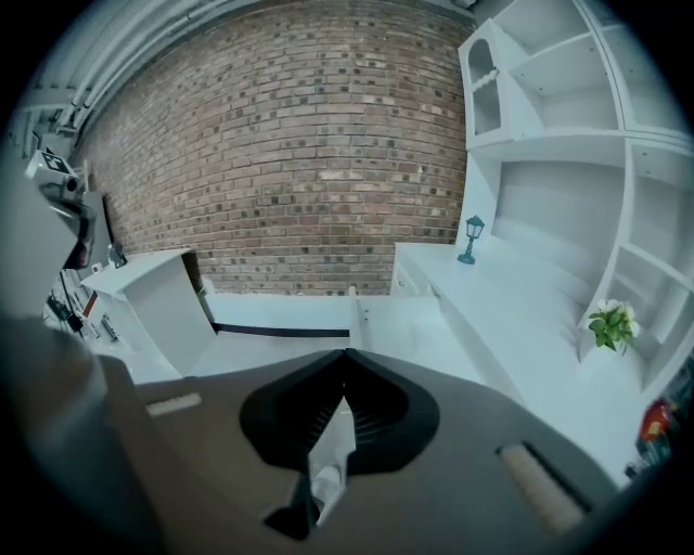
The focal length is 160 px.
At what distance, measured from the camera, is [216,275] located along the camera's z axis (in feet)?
3.359

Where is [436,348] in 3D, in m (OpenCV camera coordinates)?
(0.241, 0.207, 0.388)

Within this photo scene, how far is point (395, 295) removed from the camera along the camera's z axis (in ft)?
2.810

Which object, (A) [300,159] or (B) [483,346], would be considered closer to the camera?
(B) [483,346]

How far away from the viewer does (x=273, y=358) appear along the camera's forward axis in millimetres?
1026

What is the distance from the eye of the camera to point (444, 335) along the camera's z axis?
16.69 inches

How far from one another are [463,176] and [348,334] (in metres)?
1.322

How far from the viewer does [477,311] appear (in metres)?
0.341

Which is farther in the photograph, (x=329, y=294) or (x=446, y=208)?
(x=329, y=294)

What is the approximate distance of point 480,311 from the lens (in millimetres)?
338

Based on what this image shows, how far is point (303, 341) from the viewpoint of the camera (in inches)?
45.70

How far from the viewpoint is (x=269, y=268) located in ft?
3.318

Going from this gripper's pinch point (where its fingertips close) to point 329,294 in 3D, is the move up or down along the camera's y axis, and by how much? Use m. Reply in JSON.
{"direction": "down", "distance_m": 0.099}

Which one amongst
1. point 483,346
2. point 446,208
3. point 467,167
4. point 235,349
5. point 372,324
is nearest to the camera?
point 483,346

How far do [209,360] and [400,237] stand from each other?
1.606 m

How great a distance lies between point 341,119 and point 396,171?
15.72 inches

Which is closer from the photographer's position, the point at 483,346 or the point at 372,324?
the point at 483,346

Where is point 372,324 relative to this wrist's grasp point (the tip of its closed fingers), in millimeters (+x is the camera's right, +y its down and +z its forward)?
(82, 106, 371)

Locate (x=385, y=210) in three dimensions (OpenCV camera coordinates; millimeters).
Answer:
(213, -345, 876)

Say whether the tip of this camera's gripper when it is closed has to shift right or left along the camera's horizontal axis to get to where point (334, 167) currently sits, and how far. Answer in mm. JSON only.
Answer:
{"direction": "left", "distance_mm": 61}

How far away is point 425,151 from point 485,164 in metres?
0.332

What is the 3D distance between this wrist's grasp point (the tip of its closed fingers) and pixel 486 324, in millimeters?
385

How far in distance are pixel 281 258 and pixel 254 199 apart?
1.264 ft

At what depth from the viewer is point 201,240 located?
0.902 m

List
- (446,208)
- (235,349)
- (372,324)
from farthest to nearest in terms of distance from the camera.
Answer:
(235,349) → (446,208) → (372,324)

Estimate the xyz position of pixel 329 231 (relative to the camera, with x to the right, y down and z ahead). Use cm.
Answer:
(-10.6, -23.4, 92.1)

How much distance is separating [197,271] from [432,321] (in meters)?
1.528
